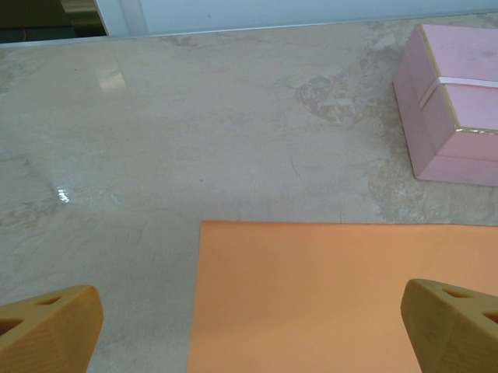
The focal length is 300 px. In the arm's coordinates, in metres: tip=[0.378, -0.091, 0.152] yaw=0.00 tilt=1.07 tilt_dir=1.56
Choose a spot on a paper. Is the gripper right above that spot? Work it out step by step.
Paper: at (296, 298)
Where the gripper would land: (244, 350)
Error right in the image ≈ 0.038 m
Error up in the image ≈ 0.035 m
Image right, in the arm's axes = (cos(yaw), sin(yaw)) = (cos(0.00), sin(0.00)) = (1.000, 0.000)
Image up, in the arm's axes = (-sin(yaw), cos(yaw)) = (0.000, 1.000)
Move = error right × image right + error up × image up = 0.038 × (1.000, 0.000) + 0.035 × (0.000, 1.000) = (0.038, 0.035) m
Target = tip + move = (0.378, -0.091) + (0.038, 0.035) = (0.416, -0.056) m
Length of the move = √(0.038² + 0.035²) = 0.052 m
Lined up (within 0.02 m)? 0.052 ≥ 0.02, so no
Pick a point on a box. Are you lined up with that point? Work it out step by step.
Box: at (445, 83)
Where the gripper would land: (244, 350)
Error right in the image ≈ 0.167 m
Error up in the image ≈ 0.190 m
Image right, in the arm's axes = (cos(yaw), sin(yaw)) = (cos(0.00), sin(0.00)) = (1.000, 0.000)
Image up, in the arm's axes = (-sin(yaw), cos(yaw)) = (0.000, 1.000)
Move = error right × image right + error up × image up = 0.167 × (1.000, 0.000) + 0.190 × (0.000, 1.000) = (0.167, 0.190) m
Target = tip + move = (0.378, -0.091) + (0.167, 0.190) = (0.545, 0.099) m
Length of the move = √(0.167² + 0.190²) = 0.253 m
Lined up (within 0.02 m)? 0.253 ≥ 0.02, so no
